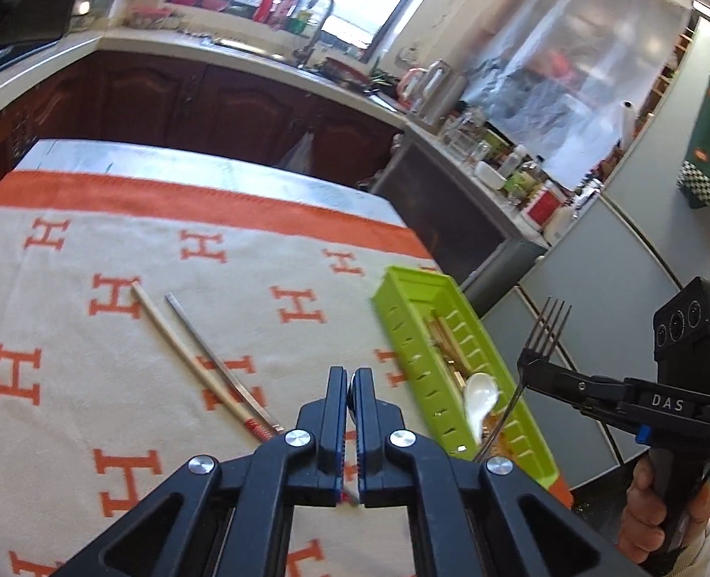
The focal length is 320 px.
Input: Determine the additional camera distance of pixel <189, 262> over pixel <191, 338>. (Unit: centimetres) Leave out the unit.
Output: 4.7
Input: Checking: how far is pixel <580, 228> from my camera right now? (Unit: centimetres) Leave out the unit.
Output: 60.1
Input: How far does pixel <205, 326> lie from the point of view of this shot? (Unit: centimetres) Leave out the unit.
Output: 23.5
